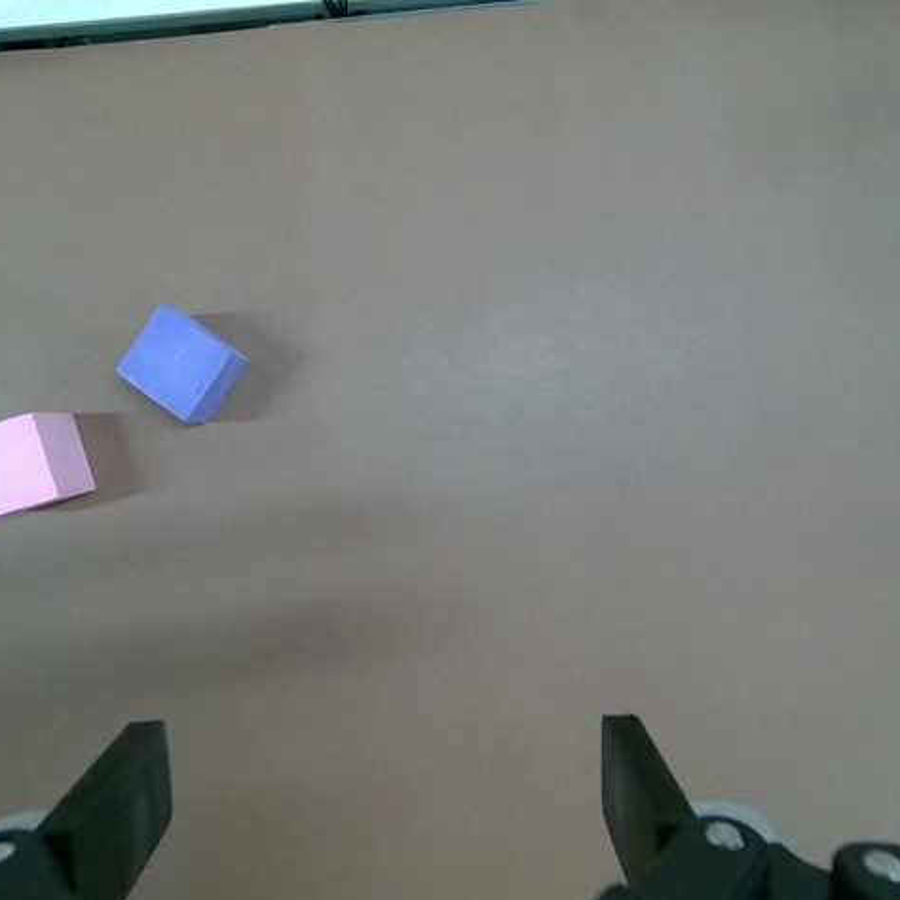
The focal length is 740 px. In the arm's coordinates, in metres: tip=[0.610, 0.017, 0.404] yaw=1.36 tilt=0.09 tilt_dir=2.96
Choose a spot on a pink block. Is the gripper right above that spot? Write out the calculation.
Pink block: at (21, 464)
Going straight down, the gripper lands at: (420, 521)
Error right in the picture: about -0.272 m
Error up in the picture: about 0.051 m
Picture right, in the arm's axes = (cos(yaw), sin(yaw)) = (cos(1.36), sin(1.36)) = (0.209, 0.978)
Picture up, in the arm's axes = (-sin(yaw), cos(yaw)) = (-0.978, 0.209)
Move = error right * picture right + error up * picture up = -0.272 * (0.209, 0.978) + 0.051 * (-0.978, 0.209) = (-0.107, -0.255) m
New position = tip + move = (0.610, 0.017) + (-0.107, -0.255) = (0.503, -0.238) m
Distance to move = sqrt((-0.107)^2 + (-0.255)^2) = 0.277 m
Lined up (within 0.02 m)? 0.277 >= 0.02, so no
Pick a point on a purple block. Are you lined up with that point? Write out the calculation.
Purple block: at (177, 361)
Going straight down, the gripper lands at: (420, 521)
Error right in the picture: about -0.163 m
Error up in the picture: about 0.120 m
Picture right, in the arm's axes = (cos(yaw), sin(yaw)) = (cos(1.36), sin(1.36)) = (0.209, 0.978)
Picture up, in the arm's axes = (-sin(yaw), cos(yaw)) = (-0.978, 0.209)
Move = error right * picture right + error up * picture up = -0.163 * (0.209, 0.978) + 0.120 * (-0.978, 0.209) = (-0.151, -0.134) m
New position = tip + move = (0.610, 0.017) + (-0.151, -0.134) = (0.459, -0.117) m
Distance to move = sqrt((-0.151)^2 + (-0.134)^2) = 0.202 m
Lined up (within 0.02 m)? 0.202 >= 0.02, so no
